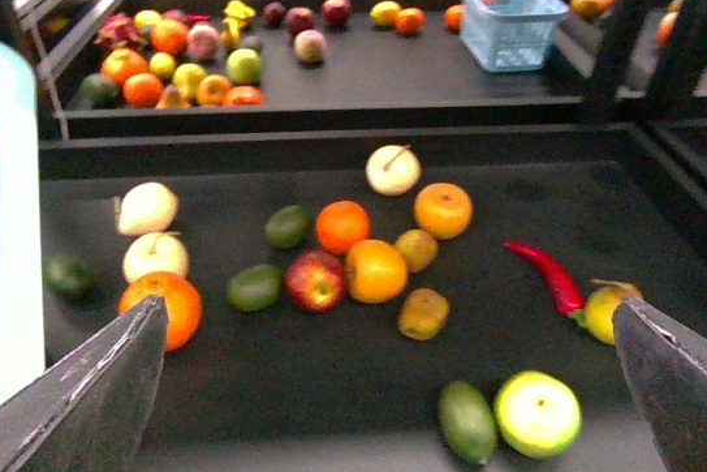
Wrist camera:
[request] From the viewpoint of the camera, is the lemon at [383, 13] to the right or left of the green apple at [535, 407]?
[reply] left
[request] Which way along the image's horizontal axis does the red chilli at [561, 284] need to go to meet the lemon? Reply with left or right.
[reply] left
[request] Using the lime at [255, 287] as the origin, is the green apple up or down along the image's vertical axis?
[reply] down
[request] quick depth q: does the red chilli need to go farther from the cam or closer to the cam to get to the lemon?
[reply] farther
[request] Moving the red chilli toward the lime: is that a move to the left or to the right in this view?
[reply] left
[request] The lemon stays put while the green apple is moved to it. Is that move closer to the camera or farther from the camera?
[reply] farther
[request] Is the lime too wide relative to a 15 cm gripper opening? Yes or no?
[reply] no
